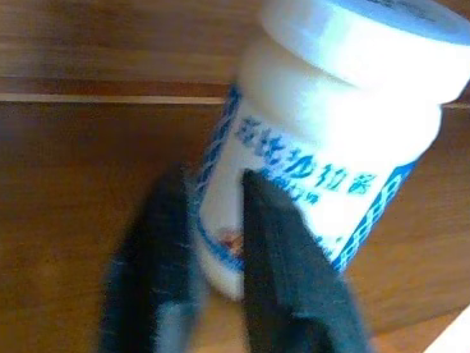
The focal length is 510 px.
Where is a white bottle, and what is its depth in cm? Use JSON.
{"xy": [331, 111], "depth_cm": 12.1}
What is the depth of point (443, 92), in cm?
11.9
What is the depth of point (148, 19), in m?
0.24
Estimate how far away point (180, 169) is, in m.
0.11
